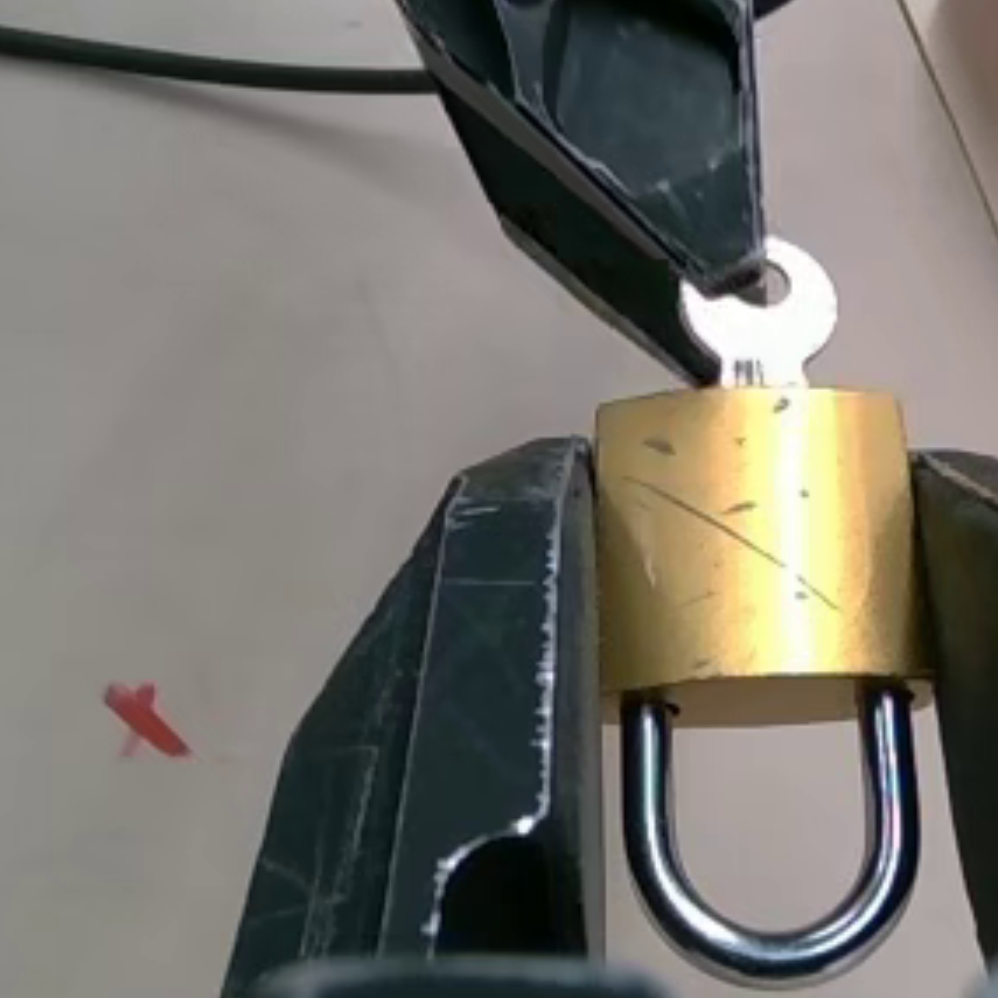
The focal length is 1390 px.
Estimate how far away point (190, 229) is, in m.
0.27
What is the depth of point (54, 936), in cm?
19.3
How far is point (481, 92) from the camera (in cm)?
10.4
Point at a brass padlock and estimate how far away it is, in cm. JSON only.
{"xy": [758, 516], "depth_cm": 9.8}
